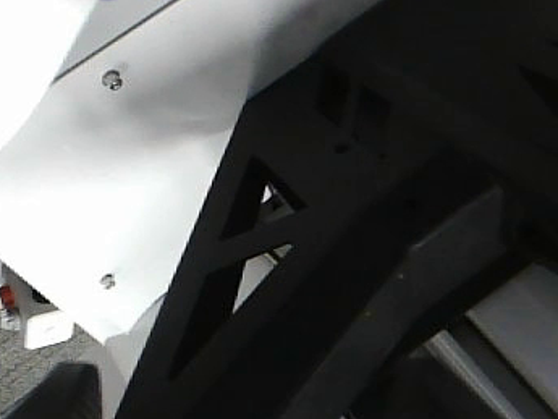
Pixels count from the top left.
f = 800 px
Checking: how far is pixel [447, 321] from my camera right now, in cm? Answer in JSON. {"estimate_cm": 35.9}
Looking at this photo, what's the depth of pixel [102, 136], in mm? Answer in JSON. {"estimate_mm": 381}
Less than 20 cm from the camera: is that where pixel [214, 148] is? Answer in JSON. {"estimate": false}
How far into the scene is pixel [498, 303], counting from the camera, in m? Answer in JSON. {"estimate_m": 0.373}
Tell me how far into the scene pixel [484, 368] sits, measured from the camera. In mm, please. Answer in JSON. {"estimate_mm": 376}
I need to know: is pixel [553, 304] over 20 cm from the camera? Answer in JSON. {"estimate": true}
